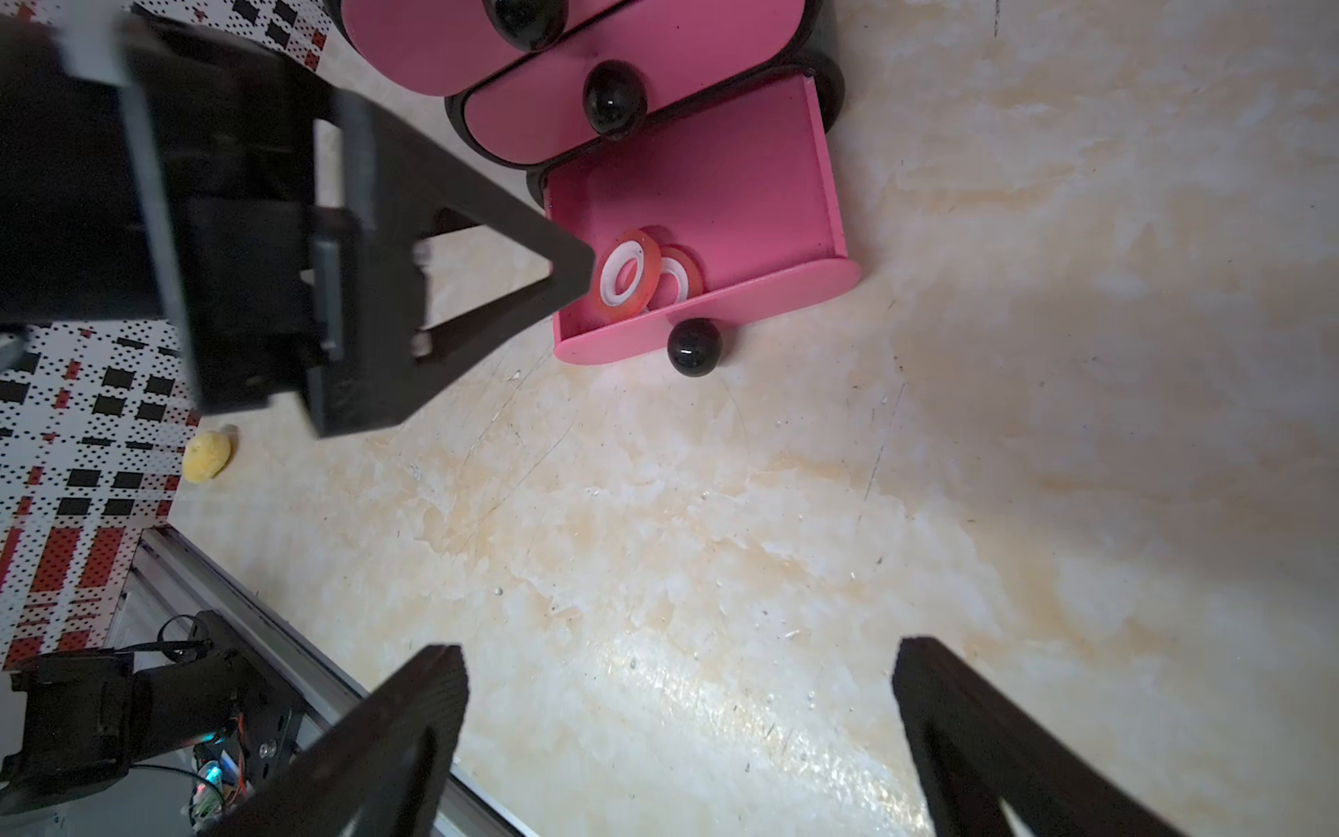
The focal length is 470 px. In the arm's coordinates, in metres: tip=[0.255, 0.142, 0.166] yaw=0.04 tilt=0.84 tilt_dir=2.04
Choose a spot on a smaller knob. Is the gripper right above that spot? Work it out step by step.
Smaller knob: at (616, 91)
Where the gripper would land: (812, 609)
Error right in the image ≈ -0.053 m
Error up in the image ≈ 0.215 m
Image right, in the arm's axes = (cos(yaw), sin(yaw)) = (cos(0.04), sin(0.04)) = (0.999, 0.040)
Image up, in the arm's axes = (-sin(yaw), cos(yaw)) = (-0.040, 0.999)
Move = error right * image right + error up * image up = -0.053 * (0.999, 0.040) + 0.215 * (-0.040, 0.999) = (-0.062, 0.213) m
New position = tip + move = (0.255, 0.142) + (-0.062, 0.213) = (0.193, 0.355) m
Length of the move = sqrt((-0.062)^2 + 0.213^2) = 0.222 m
Lined up (within 0.02 m)? 0.222 >= 0.02, so no
